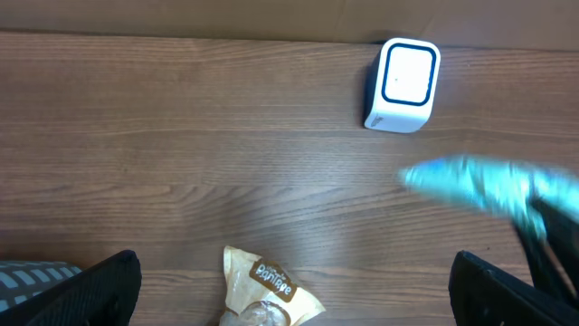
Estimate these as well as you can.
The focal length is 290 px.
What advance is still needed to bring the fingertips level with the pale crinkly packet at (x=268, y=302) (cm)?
19.2 centimeters.
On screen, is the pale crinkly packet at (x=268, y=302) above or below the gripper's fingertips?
Below.
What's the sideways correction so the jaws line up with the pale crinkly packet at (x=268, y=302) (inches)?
1.2 inches left.
